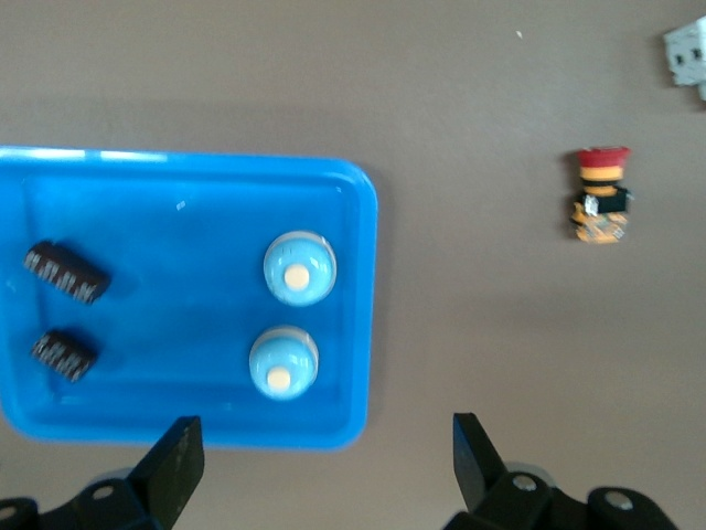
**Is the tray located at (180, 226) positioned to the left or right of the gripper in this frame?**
left

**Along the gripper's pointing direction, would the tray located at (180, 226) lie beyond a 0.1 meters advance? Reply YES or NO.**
YES

